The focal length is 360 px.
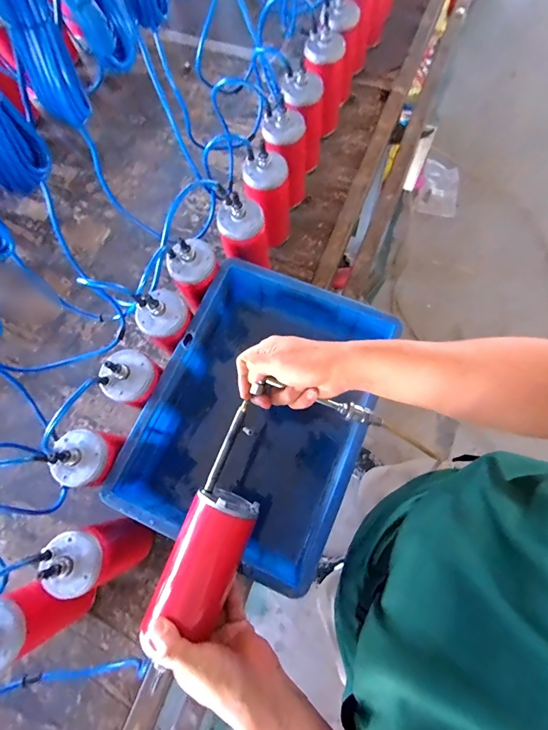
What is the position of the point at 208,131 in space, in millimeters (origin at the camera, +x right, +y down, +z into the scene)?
(-153, -549, 847)

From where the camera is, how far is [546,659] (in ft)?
0.62

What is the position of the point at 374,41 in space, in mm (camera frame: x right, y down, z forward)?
(232, -745, 830)

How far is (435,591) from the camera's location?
28.9 centimetres

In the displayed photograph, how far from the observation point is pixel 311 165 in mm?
786

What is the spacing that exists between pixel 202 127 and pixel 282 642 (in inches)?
59.27

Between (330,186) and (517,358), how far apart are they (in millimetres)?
581

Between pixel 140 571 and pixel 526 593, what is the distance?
54.1 centimetres

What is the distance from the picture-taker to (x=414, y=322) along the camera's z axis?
153.5 cm

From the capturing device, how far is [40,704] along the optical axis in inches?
20.80

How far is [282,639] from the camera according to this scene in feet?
3.85

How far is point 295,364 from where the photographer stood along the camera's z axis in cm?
39.4

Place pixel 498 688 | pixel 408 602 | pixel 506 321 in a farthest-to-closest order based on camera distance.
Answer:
pixel 506 321 > pixel 408 602 > pixel 498 688

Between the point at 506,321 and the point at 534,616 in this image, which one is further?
the point at 506,321

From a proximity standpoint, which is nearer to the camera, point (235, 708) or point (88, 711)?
point (235, 708)

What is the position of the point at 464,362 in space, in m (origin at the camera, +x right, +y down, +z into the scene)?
(0.190, -0.003, 0.359)

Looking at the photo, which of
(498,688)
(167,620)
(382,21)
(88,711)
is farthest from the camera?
(382,21)

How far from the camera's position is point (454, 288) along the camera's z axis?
150.5 centimetres

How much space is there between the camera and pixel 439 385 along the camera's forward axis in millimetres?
377

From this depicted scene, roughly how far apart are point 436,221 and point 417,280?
312 mm

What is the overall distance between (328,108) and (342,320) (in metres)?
0.49

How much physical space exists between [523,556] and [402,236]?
5.150 ft

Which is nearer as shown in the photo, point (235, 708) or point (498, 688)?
point (498, 688)
